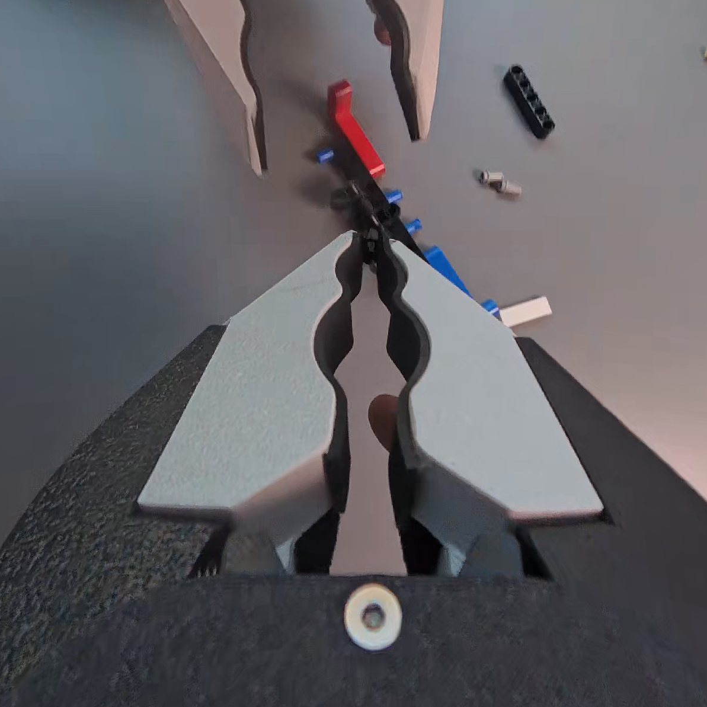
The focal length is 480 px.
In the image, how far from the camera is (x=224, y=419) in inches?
3.14

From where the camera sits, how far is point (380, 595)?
0.057m

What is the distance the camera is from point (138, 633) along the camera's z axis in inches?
2.13

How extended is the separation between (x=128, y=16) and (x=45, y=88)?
5.0 cm

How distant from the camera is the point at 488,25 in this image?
0.728 ft

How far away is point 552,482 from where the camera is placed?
6.9cm

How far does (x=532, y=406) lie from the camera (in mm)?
80

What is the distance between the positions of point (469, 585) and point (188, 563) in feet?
0.110

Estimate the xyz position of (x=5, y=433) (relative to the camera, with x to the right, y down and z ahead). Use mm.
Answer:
(-127, 27, 188)

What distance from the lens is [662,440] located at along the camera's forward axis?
211mm

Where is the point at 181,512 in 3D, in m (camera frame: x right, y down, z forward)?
(-0.023, 0.020, 0.069)

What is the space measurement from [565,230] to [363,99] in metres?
0.114

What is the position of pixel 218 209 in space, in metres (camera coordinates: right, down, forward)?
(-0.058, -0.064, 0.202)

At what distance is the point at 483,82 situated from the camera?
0.219m

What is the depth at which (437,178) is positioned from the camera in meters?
0.212
